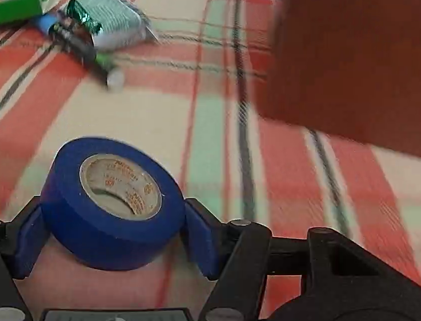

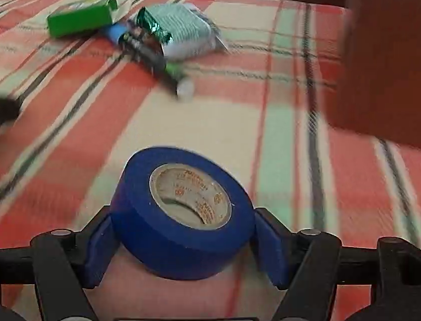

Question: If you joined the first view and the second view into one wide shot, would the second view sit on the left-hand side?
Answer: Yes

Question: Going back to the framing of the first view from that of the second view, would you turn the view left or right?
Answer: Right

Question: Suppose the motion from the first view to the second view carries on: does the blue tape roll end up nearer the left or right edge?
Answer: Right

